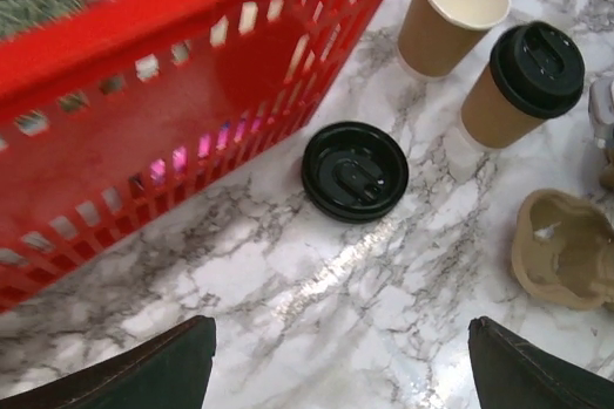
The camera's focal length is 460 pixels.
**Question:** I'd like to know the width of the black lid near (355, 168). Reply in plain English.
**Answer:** 8.6 centimetres

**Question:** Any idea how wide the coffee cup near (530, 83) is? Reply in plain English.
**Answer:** About 7.7 centimetres across.

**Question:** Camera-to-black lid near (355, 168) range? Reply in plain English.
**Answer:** Close to 40.2 centimetres.

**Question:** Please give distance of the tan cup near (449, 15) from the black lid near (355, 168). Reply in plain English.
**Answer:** roughly 14.8 centimetres

